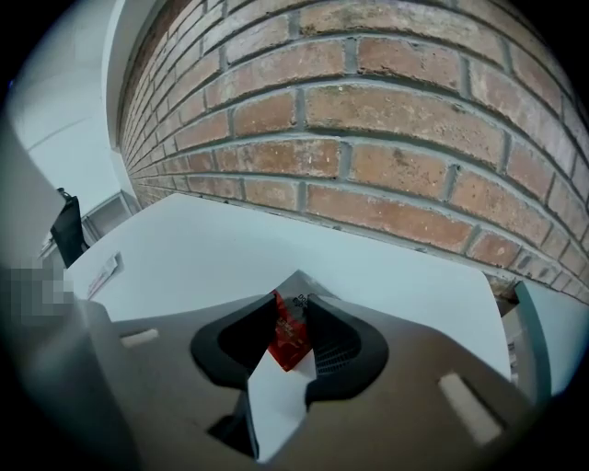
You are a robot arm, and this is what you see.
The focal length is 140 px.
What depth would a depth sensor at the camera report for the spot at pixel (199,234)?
20.1 centimeters

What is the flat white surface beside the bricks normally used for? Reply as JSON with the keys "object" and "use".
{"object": "white table", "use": "putting things on and working at"}

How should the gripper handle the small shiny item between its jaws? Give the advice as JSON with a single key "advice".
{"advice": "Hold it with a light, steady grip so it isn't crushed or torn."}

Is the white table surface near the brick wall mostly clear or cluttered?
Mostly clear

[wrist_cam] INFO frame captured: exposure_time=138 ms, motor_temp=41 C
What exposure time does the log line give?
The log line gives an exposure time of 138 ms.

